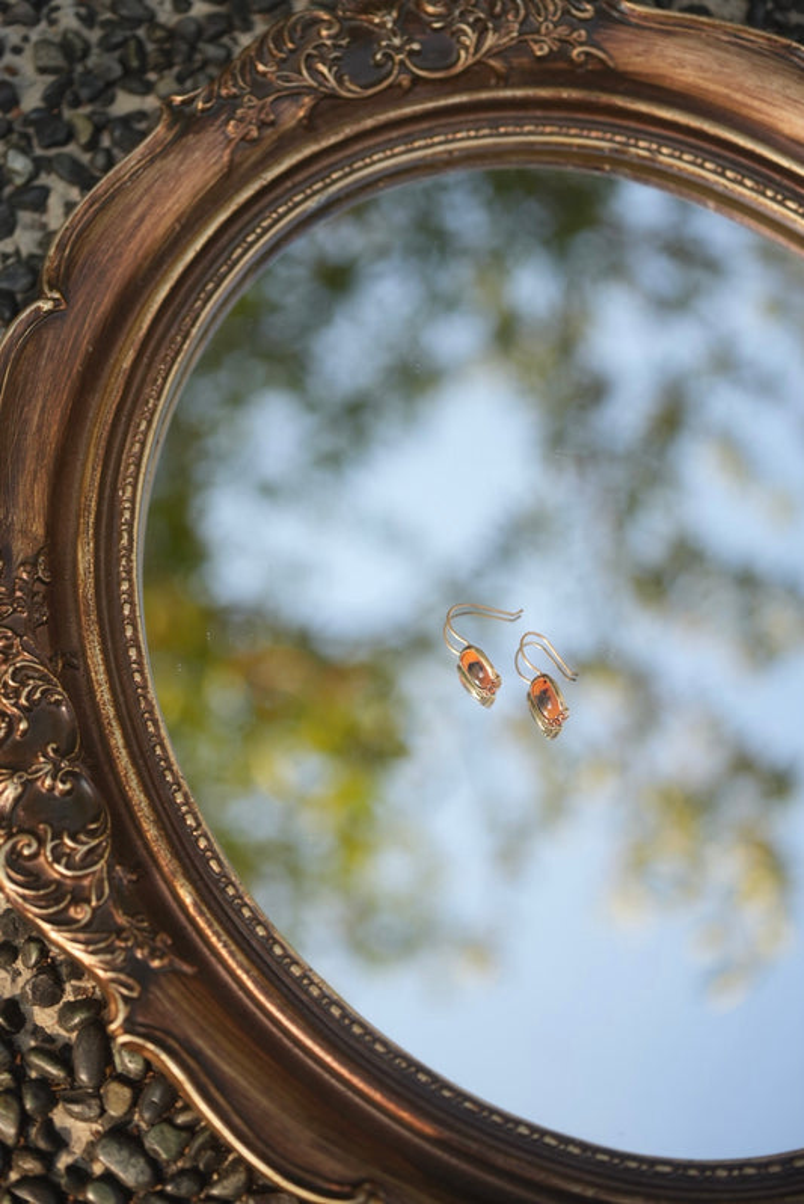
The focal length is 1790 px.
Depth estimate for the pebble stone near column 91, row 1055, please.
~43.2 cm

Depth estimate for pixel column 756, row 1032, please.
~43.2 cm

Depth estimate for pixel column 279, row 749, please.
~44.3 cm

